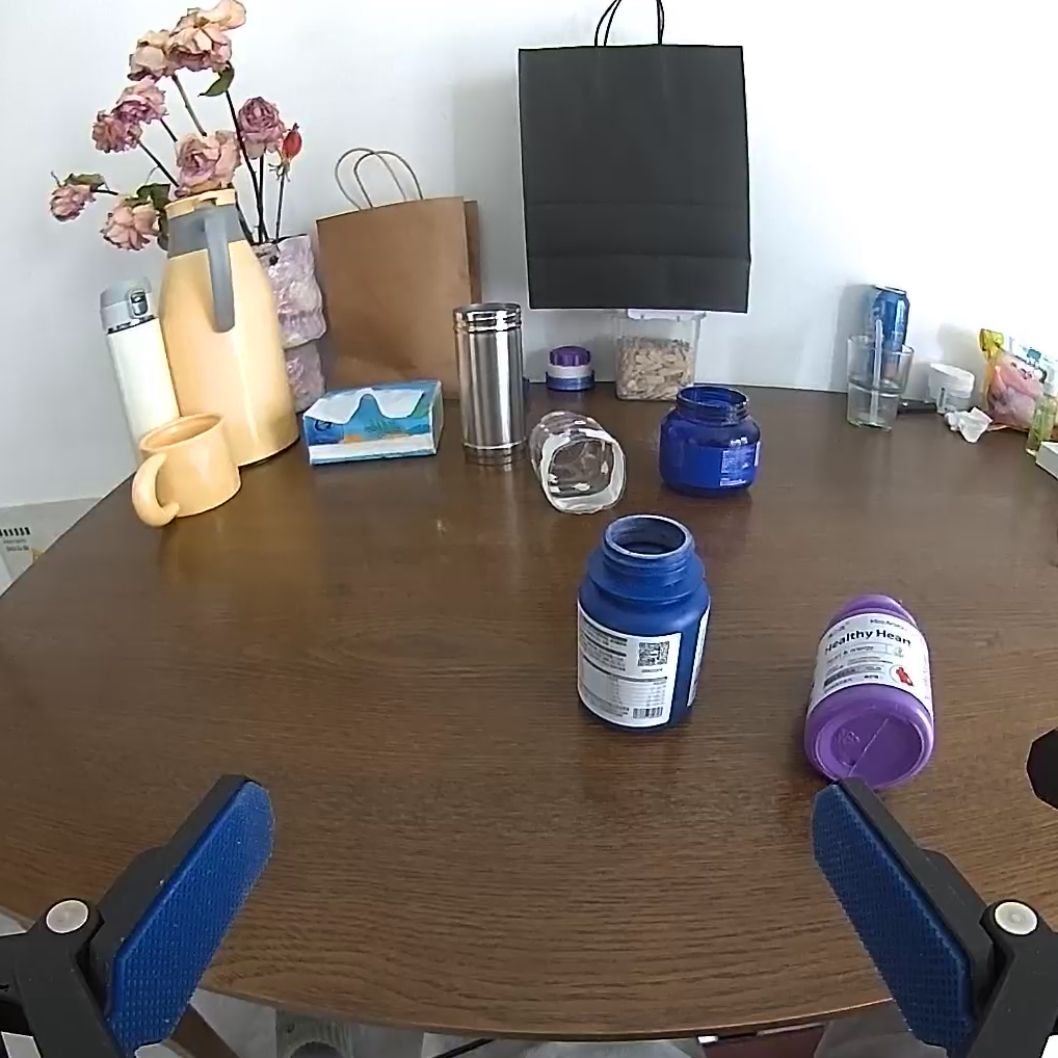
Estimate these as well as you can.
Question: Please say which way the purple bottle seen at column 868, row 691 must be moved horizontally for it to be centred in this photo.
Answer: left

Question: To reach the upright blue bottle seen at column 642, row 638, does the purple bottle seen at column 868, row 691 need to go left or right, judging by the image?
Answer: left

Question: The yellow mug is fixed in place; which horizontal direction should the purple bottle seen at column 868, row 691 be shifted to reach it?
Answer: left

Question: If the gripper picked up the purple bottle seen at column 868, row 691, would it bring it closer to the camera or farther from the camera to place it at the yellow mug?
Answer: farther

